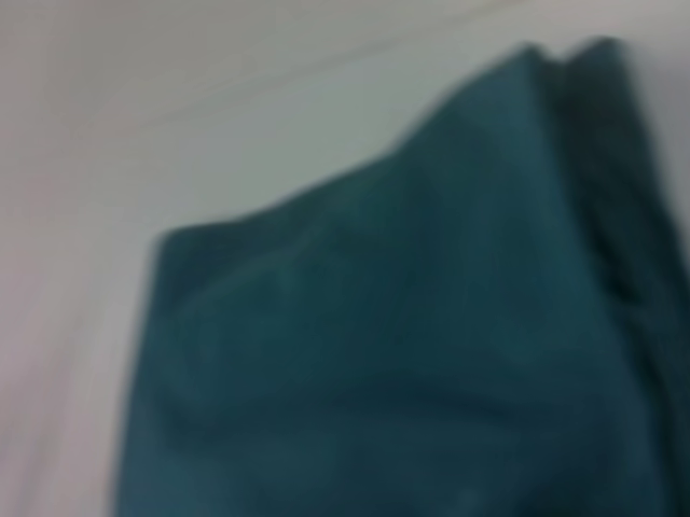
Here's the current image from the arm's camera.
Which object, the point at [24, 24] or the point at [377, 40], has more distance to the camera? The point at [24, 24]
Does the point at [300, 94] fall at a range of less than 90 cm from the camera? Yes
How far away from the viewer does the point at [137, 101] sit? 52.0 cm
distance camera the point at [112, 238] 46.4 cm
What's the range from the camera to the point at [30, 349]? 47.4 cm
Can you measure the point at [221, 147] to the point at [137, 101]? 13.3 cm
